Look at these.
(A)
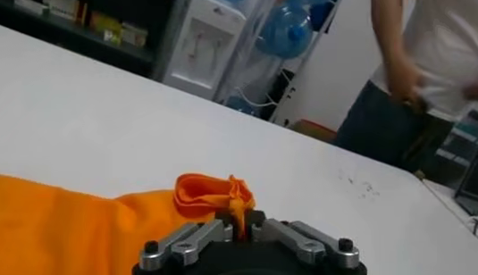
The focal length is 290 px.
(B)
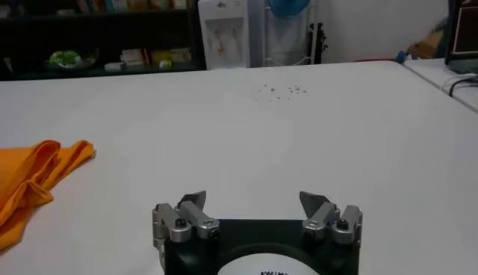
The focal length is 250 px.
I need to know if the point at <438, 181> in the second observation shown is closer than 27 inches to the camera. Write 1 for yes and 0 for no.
1
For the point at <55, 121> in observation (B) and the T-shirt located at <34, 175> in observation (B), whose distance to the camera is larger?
point at <55, 121> in observation (B)
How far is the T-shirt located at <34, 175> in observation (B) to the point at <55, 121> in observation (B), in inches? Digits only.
8.3
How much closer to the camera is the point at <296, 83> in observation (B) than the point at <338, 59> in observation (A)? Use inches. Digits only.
61.6
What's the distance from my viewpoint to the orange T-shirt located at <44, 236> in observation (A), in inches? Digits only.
9.2
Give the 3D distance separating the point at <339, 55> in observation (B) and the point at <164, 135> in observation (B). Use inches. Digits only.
75.0
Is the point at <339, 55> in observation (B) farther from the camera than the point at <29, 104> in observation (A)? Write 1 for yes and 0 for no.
1
